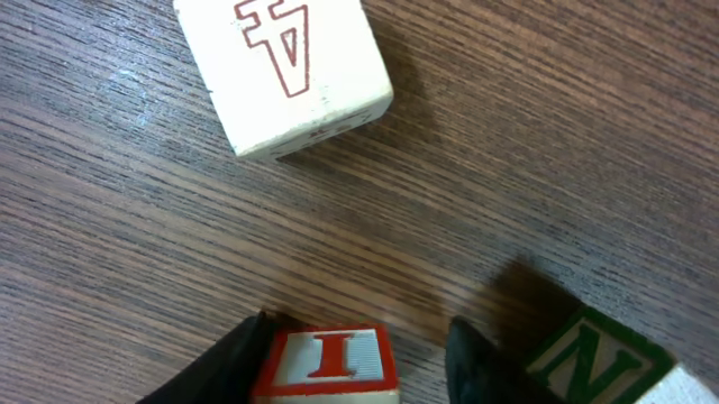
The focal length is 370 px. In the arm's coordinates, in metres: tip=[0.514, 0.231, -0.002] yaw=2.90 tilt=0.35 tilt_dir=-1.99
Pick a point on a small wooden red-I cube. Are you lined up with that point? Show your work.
Small wooden red-I cube: pixel (327, 361)
Where the gripper would land: (355, 334)
Error right in the image ~ -0.007 m
Error up in the image ~ -0.001 m
Image right, in the arm's axes = (cos(yaw), sin(yaw)) = (cos(2.90), sin(2.90)) = (-0.971, 0.239)
Image up, in the arm's axes = (-sin(yaw), cos(yaw)) = (-0.239, -0.971)
Move = error right * image right + error up * image up = -0.007 * (-0.971, 0.239) + (-0.001) * (-0.239, -0.971) = (0.007, -0.001) m
Goal = tip + move = (0.514, 0.231) + (0.007, -0.001) = (0.521, 0.230) m
Distance to move = sqrt(0.007**2 + (-0.001)**2) = 0.007 m
Lined up (within 0.02 m)? 0.007 < 0.02, so yes
